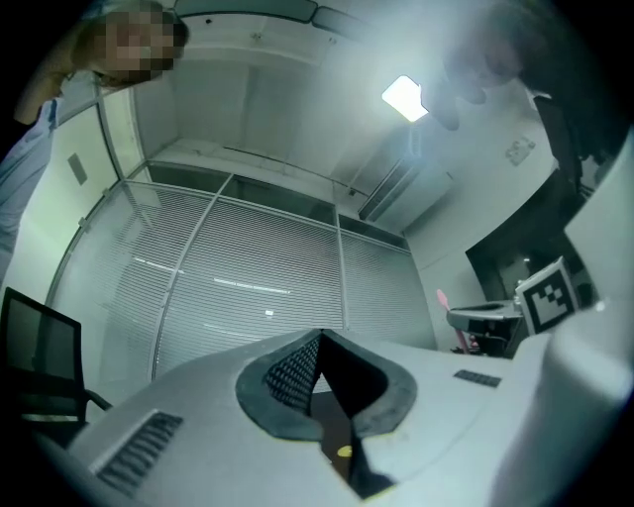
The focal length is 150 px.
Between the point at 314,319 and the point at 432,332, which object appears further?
the point at 432,332

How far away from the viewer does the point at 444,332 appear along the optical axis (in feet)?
4.44

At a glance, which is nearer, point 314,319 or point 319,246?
point 314,319

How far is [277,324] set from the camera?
94.5 cm

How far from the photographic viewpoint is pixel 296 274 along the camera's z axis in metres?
1.20

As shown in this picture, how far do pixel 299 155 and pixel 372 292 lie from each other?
2.08m

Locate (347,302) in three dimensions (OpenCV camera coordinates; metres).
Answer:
(0.230, 0.409, 1.237)

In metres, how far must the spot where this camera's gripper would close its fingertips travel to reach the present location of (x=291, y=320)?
1.00

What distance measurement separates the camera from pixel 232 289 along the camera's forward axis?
927 millimetres

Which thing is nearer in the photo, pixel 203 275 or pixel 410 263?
pixel 203 275

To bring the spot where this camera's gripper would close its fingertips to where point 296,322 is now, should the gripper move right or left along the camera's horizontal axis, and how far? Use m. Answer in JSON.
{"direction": "left", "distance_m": 0.176}

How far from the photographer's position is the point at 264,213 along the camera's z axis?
4.499 ft

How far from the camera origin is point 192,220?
1023 mm

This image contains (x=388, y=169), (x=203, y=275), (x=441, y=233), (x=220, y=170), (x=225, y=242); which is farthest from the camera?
(x=388, y=169)

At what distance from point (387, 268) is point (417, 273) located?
63.6 cm

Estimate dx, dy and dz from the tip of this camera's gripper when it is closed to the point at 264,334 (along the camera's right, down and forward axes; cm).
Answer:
(-36.8, 46.5, 76.6)

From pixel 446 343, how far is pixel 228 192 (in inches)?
115.84

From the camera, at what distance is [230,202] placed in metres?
1.26

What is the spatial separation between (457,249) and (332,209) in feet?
5.50

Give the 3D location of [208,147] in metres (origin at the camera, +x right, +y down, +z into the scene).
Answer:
(-1.590, -1.540, 1.555)

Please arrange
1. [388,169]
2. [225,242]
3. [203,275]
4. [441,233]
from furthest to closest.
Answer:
[388,169] > [441,233] > [225,242] > [203,275]

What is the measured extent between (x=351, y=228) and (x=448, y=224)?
4.497 feet

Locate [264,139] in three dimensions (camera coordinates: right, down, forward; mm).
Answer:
(-775, -1627, 1716)

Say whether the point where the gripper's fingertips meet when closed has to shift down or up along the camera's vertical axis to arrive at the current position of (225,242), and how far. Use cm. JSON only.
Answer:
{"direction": "up", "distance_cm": 15.5}

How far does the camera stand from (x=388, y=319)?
4.357 ft

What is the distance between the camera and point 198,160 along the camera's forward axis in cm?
136.4

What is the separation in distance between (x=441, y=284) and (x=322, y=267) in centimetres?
155.4
